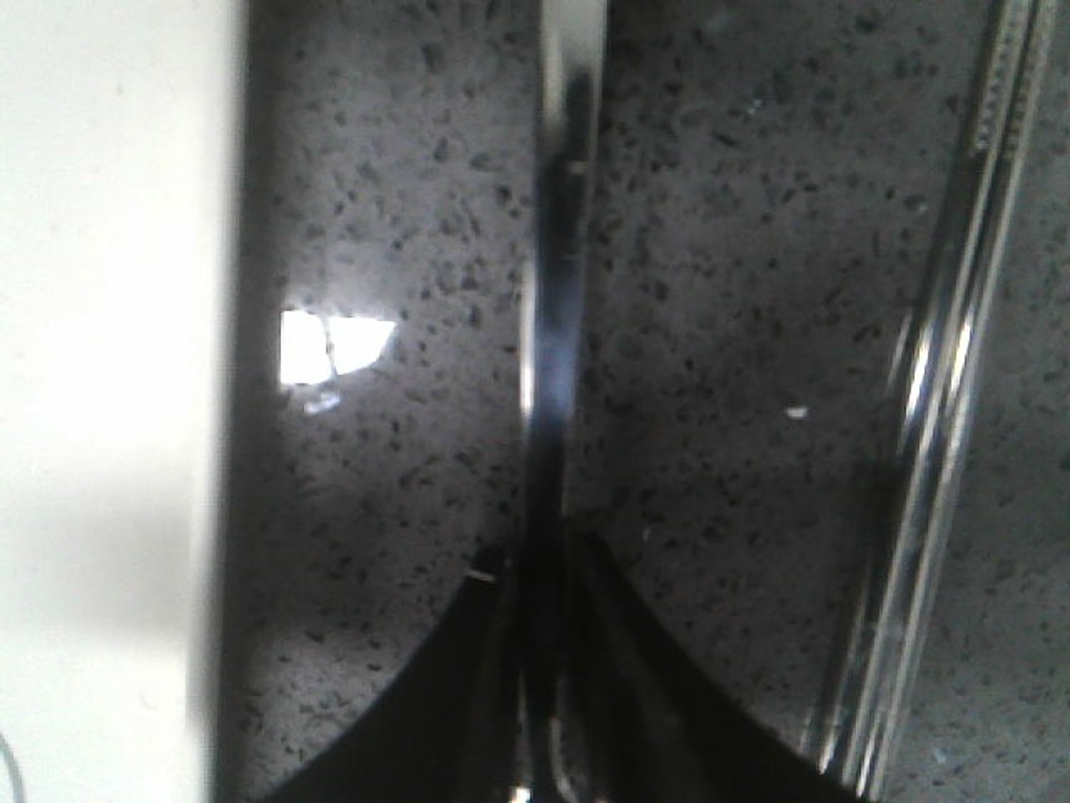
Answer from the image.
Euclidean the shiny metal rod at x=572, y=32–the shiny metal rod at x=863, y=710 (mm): 113
